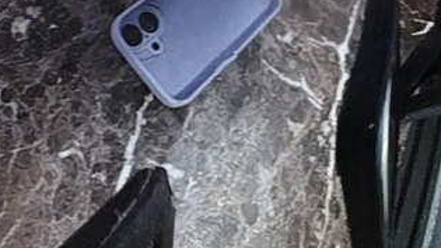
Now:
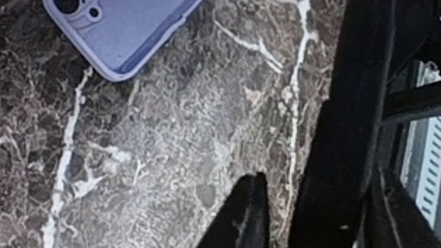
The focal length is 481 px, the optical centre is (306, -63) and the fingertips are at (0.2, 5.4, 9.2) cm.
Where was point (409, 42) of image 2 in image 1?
[426, 58]
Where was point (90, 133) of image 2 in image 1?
[148, 151]
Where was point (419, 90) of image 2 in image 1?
[436, 90]
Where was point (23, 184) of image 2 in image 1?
[86, 191]
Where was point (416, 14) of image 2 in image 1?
[432, 38]
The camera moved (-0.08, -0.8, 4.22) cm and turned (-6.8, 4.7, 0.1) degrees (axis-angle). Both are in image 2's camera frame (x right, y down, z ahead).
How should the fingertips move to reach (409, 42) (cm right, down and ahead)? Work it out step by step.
In image 1: (426, 58)
Lens distortion: too large to triangulate
Estimated depth: about 21.2 cm
Right of the camera: about 4.7 cm
Down from the camera: about 4.8 cm
Offset = (right, down, depth) - fingertips = (4.7, 4.8, 21.2) - (0.2, 5.4, 9.2) = (4.5, -0.6, 12.0) cm
Between the fingers? no
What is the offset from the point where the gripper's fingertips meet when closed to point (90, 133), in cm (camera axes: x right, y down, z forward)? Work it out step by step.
In image 1: (148, 151)
Lens distortion: large, but it has little effect on this depth
Without the rotation = (148, 151) rotated by (6.8, -4.7, -0.1) degrees = (111, 91)
Disparity in y = 91 - 133 = -42 px
Pixels from centre = 91 - (-63) = 154 px
Depth = (focal length * move down - pixels from centre * move ahead) / disparity = (481 * (-0.8) - 154 * 4.22) / (-42) = (-384.8 - 649.88) / (-42) = -1034.68 / (-42) = 24.6 cm
Right of the camera: about -12.7 cm
Down from the camera: about 11.5 cm
Offset = (right, down, depth) - fingertips = (-12.7, 11.5, 24.6) - (0.2, 5.4, 9.2) = (-12.9, 6.1, 15.4) cm
Between the fingers? no
